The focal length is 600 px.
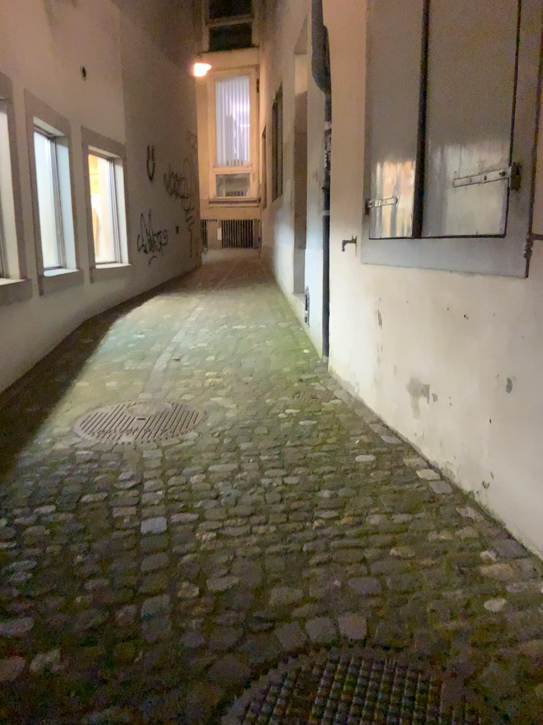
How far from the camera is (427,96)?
2.48 m

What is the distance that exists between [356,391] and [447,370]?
1.17m

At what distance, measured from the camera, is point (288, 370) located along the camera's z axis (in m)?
4.13

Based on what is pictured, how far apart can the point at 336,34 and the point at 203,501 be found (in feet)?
9.54

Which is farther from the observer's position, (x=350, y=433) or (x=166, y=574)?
(x=350, y=433)

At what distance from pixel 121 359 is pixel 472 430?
112 inches

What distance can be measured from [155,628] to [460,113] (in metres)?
2.05

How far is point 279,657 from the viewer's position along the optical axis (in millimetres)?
1607

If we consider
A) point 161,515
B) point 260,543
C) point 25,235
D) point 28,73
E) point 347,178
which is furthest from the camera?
point 28,73

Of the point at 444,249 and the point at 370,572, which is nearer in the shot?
the point at 370,572

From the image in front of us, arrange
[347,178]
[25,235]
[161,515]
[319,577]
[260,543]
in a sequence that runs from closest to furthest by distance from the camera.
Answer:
[319,577]
[260,543]
[161,515]
[347,178]
[25,235]

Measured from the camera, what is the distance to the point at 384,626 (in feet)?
5.57

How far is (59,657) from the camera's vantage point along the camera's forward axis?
1.62 m

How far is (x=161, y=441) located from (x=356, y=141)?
196 centimetres

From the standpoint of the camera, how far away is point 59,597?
1.85 metres

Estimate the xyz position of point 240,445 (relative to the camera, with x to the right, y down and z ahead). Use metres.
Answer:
(-0.15, 0.44, 2.95)

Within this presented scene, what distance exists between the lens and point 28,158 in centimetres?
413

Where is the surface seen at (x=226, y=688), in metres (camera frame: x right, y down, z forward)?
(-0.11, 0.84, 1.51)

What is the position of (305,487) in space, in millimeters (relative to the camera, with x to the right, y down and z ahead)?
(147, 555, 2512)

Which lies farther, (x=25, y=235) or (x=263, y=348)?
(x=263, y=348)

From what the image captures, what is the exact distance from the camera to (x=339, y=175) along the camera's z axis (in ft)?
12.4

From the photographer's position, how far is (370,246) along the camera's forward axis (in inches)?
127

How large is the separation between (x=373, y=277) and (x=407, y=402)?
0.74 metres
